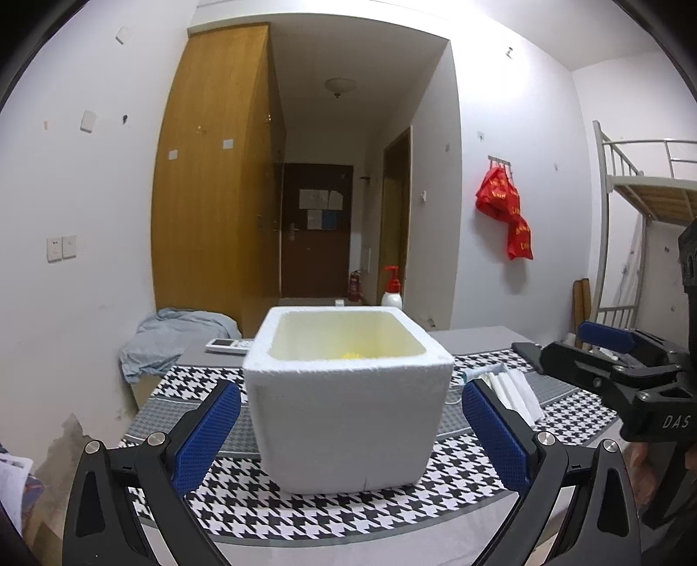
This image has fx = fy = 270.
<question>Can you see whether the point at <514, 247> or the point at <197, 205> is farther from the camera? Reply in plain English.</question>
<answer>The point at <514, 247> lies farther out.</answer>
<question>Can you see whether the point at <373, 149> or the point at <400, 150> is farther from the camera? Reply in plain English.</question>
<answer>The point at <373, 149> lies farther out.</answer>
<question>Can you see whether the point at <359, 273> or the point at <388, 350> is farther from the camera? Reply in plain English.</question>
<answer>The point at <359, 273> lies farther out.</answer>
<question>What depth would a depth sensor at the camera report for the point at <241, 300>? Reply in plain English.</question>
<answer>The depth is 1.50 m.</answer>
<question>Q: distance between the point at <373, 149> and the point at <388, 350>? Reply in plain English.</question>
<answer>Just about 3.63 m.</answer>
